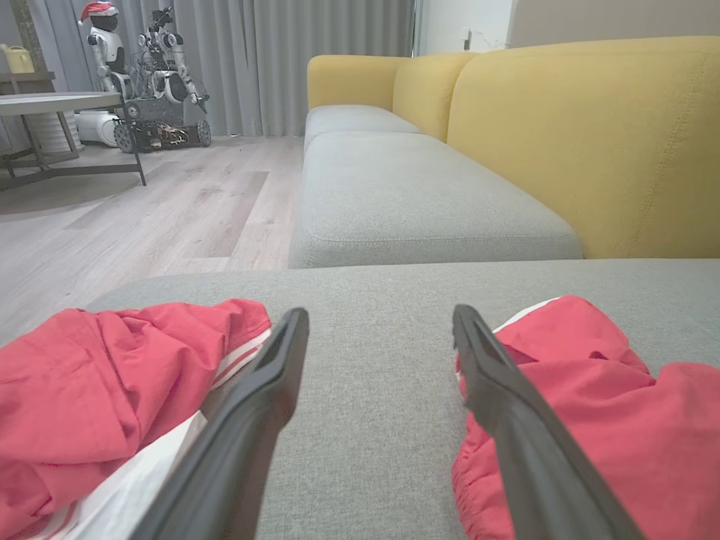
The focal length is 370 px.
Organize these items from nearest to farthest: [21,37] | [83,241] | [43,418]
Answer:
[43,418] < [83,241] < [21,37]

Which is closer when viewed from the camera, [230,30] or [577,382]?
[577,382]

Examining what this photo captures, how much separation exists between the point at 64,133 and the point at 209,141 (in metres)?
0.979

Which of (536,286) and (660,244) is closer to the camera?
(536,286)

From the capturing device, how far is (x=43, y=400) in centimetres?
21.4

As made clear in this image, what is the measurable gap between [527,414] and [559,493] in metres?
0.016

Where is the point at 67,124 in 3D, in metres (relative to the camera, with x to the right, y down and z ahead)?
(-2.020, -1.003, 2.588)

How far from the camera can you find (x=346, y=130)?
5.313ft

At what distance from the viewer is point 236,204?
180.6 centimetres

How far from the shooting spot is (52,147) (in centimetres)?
255.8

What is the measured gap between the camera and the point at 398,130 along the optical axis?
1700mm

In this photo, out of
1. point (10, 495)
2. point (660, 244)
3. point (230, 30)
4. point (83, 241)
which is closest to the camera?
point (10, 495)

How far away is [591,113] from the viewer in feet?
2.368

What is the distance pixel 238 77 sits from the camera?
3367 mm

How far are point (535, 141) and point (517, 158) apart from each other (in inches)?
3.46

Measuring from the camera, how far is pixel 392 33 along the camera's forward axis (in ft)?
10.937

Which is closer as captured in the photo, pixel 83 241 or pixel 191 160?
pixel 83 241

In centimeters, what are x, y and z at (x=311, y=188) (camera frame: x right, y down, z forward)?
(-11.1, -18.9, 86.7)

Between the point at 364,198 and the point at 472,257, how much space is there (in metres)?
0.244

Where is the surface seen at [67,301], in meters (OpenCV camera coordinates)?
(-0.829, 0.088, 1.050)

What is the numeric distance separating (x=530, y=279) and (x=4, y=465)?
46.7cm

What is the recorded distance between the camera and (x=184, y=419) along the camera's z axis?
229 millimetres

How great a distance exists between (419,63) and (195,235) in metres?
1.506
